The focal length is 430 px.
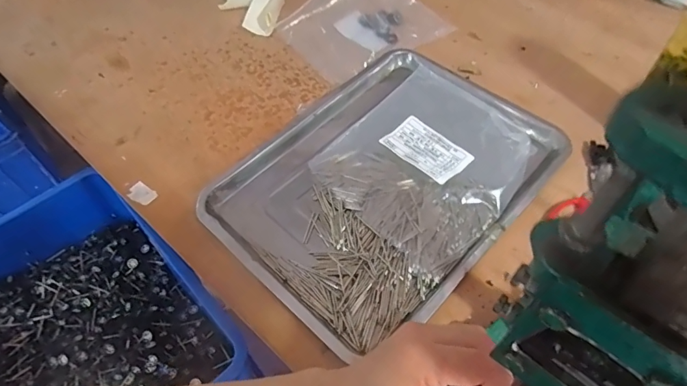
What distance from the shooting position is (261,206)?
1.664ft

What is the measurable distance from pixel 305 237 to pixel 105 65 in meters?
0.485

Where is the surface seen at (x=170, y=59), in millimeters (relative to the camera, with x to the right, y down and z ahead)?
(-276, -212, 688)

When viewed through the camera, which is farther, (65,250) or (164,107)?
(65,250)

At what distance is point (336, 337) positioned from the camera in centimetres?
40.6

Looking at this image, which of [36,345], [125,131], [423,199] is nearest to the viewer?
[423,199]

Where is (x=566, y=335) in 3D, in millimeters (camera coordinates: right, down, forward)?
(84, 54, 163)

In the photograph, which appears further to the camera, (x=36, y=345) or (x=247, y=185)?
(x=36, y=345)

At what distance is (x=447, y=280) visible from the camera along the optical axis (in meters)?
0.429

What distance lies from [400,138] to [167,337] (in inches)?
20.19

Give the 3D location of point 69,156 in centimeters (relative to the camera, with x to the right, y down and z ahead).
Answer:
(-84.8, -11.3, 133.7)

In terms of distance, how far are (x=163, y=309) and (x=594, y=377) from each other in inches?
28.41

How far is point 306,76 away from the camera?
655 millimetres

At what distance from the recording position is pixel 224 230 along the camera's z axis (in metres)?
0.479

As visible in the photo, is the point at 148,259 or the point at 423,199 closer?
the point at 423,199

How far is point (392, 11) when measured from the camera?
2.418 feet

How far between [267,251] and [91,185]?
51.9 cm

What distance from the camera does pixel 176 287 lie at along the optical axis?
2.665ft

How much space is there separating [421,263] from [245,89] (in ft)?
1.235

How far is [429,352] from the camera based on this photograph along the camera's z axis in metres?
0.278

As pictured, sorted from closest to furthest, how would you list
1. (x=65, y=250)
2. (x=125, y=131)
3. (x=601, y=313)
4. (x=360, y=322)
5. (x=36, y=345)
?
(x=601, y=313), (x=360, y=322), (x=125, y=131), (x=36, y=345), (x=65, y=250)

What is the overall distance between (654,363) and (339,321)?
30.3cm

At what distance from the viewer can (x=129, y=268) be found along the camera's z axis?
2.660 ft
